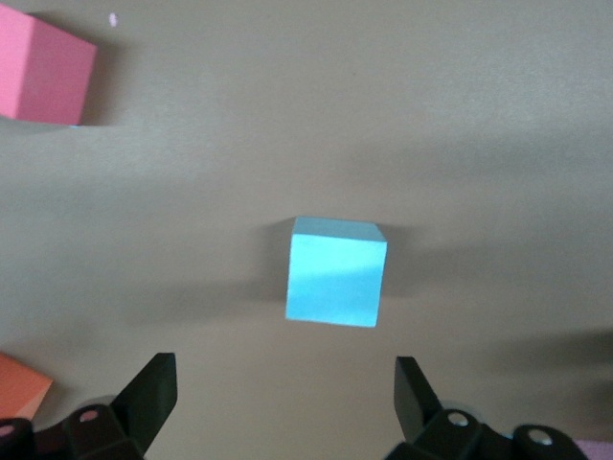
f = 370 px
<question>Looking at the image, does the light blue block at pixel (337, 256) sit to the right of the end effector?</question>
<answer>Yes.</answer>
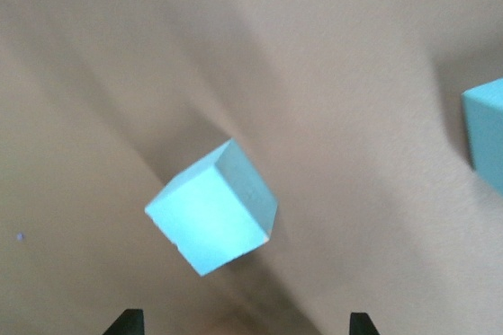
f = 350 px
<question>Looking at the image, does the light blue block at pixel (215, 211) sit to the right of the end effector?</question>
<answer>No.</answer>
